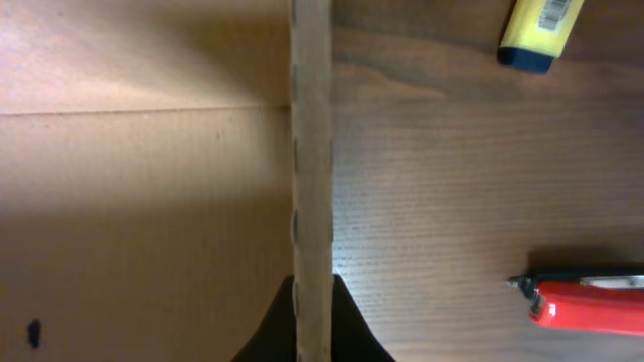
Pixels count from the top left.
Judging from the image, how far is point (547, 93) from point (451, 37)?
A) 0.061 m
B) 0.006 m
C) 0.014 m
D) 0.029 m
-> A
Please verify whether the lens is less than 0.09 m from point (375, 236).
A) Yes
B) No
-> B
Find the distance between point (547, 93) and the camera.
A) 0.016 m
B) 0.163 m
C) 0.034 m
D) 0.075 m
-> B
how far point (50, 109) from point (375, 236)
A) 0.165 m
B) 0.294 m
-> A
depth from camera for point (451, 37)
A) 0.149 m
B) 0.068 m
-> A
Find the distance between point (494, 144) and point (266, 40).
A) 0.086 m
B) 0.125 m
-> B
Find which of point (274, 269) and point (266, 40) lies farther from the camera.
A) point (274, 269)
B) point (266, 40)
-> A
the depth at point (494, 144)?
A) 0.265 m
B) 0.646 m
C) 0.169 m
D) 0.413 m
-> C
